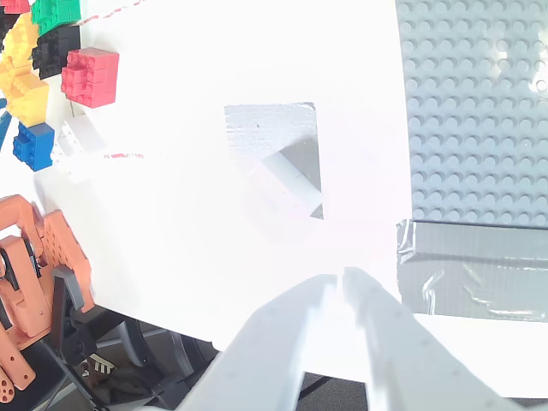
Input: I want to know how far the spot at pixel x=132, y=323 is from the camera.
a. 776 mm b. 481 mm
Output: b.
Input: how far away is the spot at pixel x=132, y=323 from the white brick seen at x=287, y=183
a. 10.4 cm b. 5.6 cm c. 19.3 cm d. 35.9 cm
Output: d.
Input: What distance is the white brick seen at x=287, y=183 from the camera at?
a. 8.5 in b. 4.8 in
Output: a.
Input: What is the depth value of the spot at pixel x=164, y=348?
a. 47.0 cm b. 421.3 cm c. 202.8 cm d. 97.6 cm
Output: a.
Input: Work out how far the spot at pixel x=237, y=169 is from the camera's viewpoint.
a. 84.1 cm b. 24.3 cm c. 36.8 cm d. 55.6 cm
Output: b.
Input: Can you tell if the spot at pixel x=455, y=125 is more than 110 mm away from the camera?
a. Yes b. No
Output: a.
